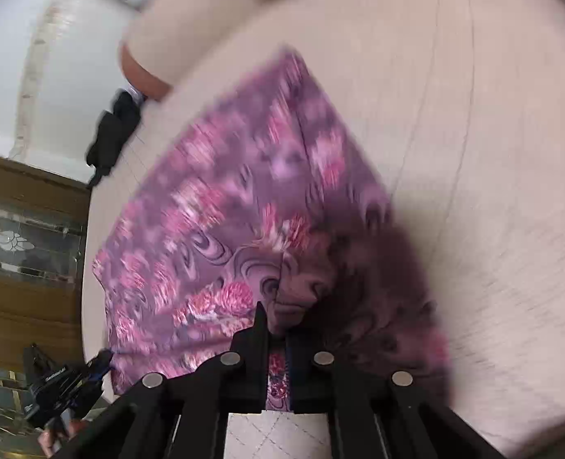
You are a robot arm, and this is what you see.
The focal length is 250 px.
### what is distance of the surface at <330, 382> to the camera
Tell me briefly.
Estimated at 6.4 cm.

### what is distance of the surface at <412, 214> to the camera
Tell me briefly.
Estimated at 12.2 cm.

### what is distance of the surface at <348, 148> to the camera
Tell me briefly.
Estimated at 15.2 cm.

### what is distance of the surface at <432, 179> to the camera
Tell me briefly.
Estimated at 11.8 cm.

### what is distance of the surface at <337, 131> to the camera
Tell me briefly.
Estimated at 16.0 cm.

